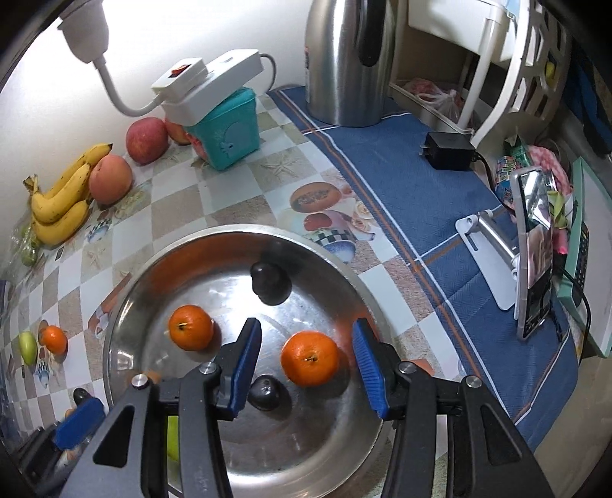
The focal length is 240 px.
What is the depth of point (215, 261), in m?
0.194
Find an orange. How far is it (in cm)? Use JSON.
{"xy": [309, 357], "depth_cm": 14.0}
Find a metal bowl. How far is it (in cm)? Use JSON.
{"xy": [300, 448], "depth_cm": 13.8}
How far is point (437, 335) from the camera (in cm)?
17.2
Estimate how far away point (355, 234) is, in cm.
21.5
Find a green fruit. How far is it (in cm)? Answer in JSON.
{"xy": [173, 421], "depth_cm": 12.0}
